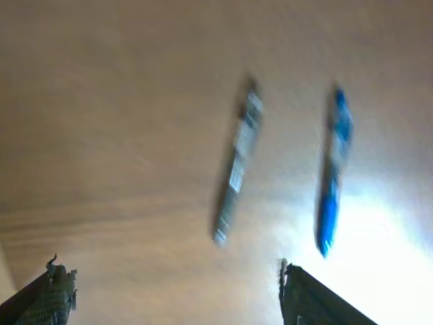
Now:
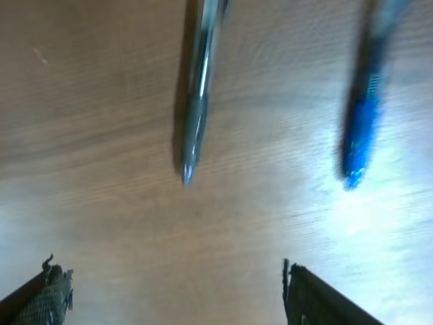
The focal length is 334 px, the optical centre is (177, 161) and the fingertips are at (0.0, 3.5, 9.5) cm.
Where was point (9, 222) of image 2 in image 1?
[90, 264]
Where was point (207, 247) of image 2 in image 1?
[225, 295]
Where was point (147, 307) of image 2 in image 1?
out of view
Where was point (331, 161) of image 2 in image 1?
[311, 236]
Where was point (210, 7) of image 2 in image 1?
[243, 141]
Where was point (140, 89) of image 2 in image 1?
[196, 184]
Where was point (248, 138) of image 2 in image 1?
[258, 219]
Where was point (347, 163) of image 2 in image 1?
[321, 238]
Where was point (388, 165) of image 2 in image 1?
[349, 241]
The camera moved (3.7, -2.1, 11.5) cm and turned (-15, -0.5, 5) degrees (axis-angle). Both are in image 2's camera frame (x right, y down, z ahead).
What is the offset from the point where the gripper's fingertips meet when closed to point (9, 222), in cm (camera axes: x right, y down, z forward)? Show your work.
In image 1: (90, 264)
Lens distortion: small
With the camera's turn undone = (90, 264) rotated by (15, 0.5, -5) degrees = (102, 180)
Parallax in x = 102 − 9 = 93 px
Pixels from centre = 102 − 177 = -75 px
Depth = (focal length × move right − pixels from centre × move ahead) / parallax = (334 × 3.7 − (-75) × 11.5) / 93 = (1235.8 − (-862.5)) / 93 = 2098.3 / 93 = 22.6 cm
Right of the camera = (x − centre x) × depth / focal length = (9 − 177) × 22.6 / 334 = -11.4 cm
Down from the camera = (y − centre y) × depth / focal length = (222 − 161) × 22.6 / 334 = 4.1 cm
Offset = (right, down, depth) − fingertips = (-11.4, 4.1, 22.6) − (0.0, 3.5, 9.5) = (-11.4, 0.6, 13.1) cm
Is that point where the fingertips would close? no
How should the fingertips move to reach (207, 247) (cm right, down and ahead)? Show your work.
In image 1: (225, 295)
Lens distortion: small
With the camera's turn undone = (225, 295) rotated by (15, 0.5, -5) degrees = (232, 197)
Parallax in y = 197 − 247 = -50 px
Pixels from centre = 197 − 161 = 36 px
Depth = (focal length × move down − pixels from centre × move ahead) / parallax = (334 × (-2.1) − 36 × 11.5) / (-50) = (-701.4 − 414) / (-50) = -1115.4 / (-50) = 22.3 cm
Right of the camera = (x − centre x) × depth / focal length = (207 − 177) × 22.3 / 334 = 2.0 cm
Down from the camera = (y − centre y) × depth / focal length = (247 − 161) × 22.3 / 334 = 5.7 cm
Offset = (right, down, depth) − fingertips = (2.0, 5.7, 22.3) − (0.0, 3.5, 9.5) = (2.0, 2.2, 12.8) cm
Is that point where the fingertips would close? no
